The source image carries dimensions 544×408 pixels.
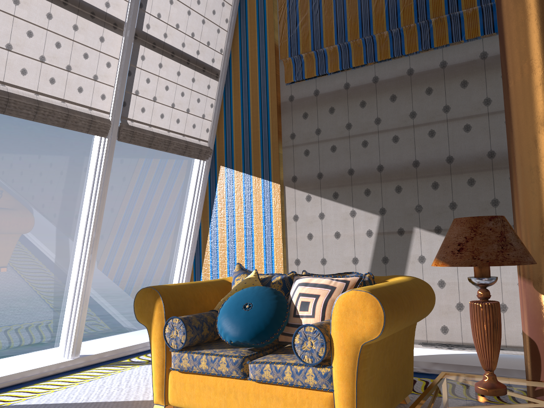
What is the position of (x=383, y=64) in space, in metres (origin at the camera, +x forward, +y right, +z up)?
(4.70, 1.01, 1.44)

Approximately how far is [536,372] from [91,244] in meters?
3.75

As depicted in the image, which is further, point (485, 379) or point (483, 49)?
point (483, 49)

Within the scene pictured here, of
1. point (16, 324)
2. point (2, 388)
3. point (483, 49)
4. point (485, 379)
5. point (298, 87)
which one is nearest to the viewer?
point (485, 379)

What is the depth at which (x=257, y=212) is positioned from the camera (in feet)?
17.4

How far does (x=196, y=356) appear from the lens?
116 inches

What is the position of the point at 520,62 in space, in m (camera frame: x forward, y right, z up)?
(2.46, 1.25, 0.76)

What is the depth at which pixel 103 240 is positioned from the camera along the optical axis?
27.4 m

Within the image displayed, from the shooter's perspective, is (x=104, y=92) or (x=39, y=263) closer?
(x=104, y=92)

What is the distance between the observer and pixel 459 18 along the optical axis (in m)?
4.28

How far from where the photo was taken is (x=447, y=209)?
4.30 meters

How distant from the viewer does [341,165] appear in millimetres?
4863

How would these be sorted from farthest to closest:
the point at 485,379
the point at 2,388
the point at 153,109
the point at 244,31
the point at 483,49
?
the point at 244,31 > the point at 153,109 > the point at 483,49 > the point at 2,388 > the point at 485,379

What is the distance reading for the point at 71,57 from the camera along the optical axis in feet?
13.1

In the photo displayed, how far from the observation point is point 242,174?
545 cm

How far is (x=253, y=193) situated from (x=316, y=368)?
3.07 meters

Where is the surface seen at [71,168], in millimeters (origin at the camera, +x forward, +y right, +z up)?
(26589, -11859, 2276)

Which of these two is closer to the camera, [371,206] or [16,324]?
[371,206]

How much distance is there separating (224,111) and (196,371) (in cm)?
348

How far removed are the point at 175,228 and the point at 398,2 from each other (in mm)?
27305

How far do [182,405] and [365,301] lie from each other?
147 cm

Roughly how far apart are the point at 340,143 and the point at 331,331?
276cm

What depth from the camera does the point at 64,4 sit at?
12.6 ft
